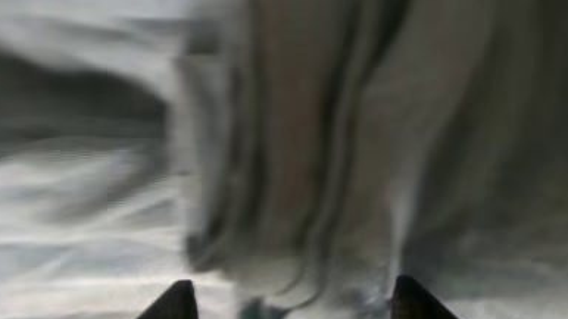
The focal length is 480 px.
<question>How much greater is the camera distance to the point at <554, 266> than to the point at <496, 27>? [centimetres] No need to be exact. Leave out the unit.</question>
<answer>3</answer>
<question>How far from the point at <496, 27> is the point at <208, 38>? [centimetres] No need to be exact. Leave out the unit.</question>
<answer>7</answer>
<question>What's the straight distance from the point at <562, 284> over to the point at <327, 171>? [centimetres] No need to be exact. Leave out the unit.</question>
<answer>8</answer>
<question>How long would a straight line from the point at <554, 266> to the point at <137, 68> be? [centimetres] No need to be exact. Leave out the unit.</question>
<answer>13</answer>
<question>Where along the depth axis is the point at <327, 171>, counting from the camera? [centimetres] No need to be exact. Leave out the unit.</question>
<answer>13</answer>
